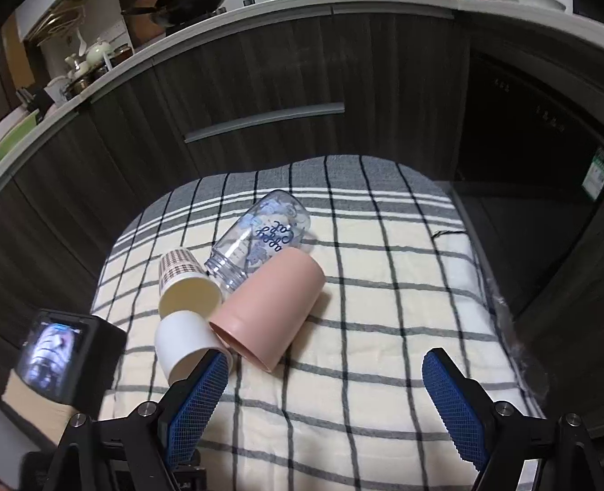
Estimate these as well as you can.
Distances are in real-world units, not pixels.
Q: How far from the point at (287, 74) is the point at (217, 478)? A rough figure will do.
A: roughly 0.93 m
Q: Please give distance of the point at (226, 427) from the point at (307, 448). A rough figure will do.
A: roughly 0.08 m
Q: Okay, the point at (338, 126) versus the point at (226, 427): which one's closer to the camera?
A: the point at (226, 427)
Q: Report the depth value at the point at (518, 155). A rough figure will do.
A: roughly 0.45 m
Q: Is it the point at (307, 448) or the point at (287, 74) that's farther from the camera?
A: the point at (287, 74)
